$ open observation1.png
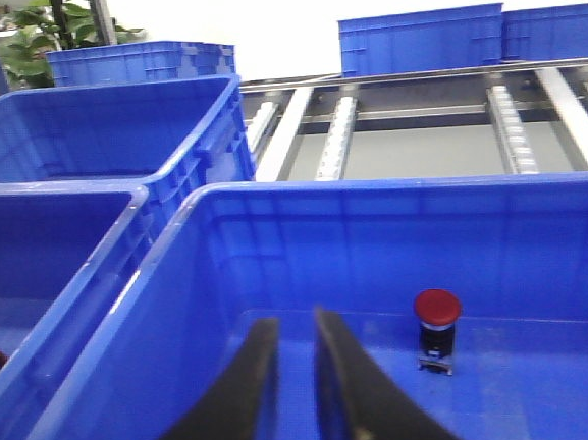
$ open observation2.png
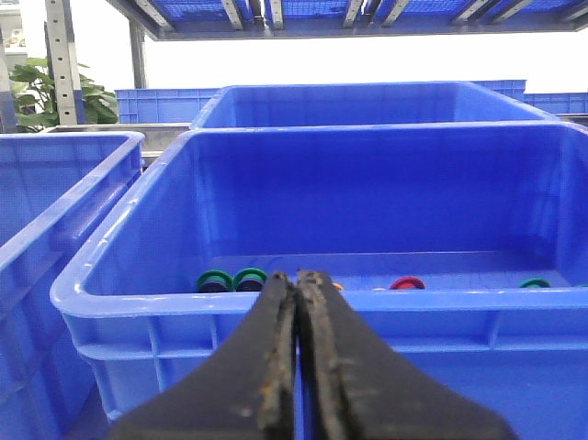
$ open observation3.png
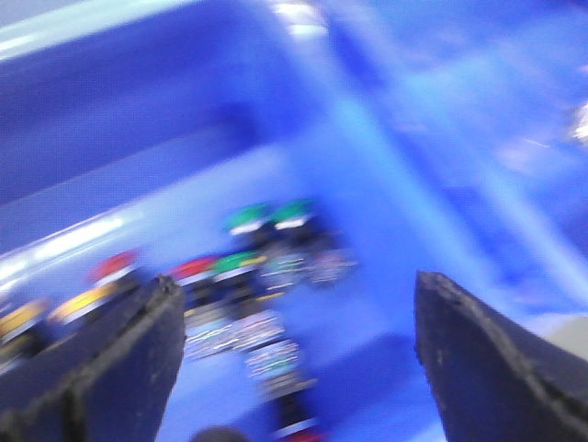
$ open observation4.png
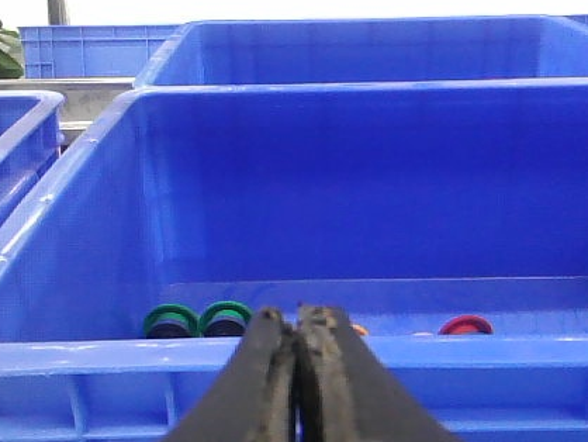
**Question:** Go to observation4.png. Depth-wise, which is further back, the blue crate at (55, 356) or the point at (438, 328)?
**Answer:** The point at (438, 328)

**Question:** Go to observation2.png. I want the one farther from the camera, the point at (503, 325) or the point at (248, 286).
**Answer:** The point at (248, 286)

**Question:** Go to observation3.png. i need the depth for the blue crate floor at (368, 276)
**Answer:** 39.0 cm

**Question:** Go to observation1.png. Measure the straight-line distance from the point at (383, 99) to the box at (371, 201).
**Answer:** 69.1 cm

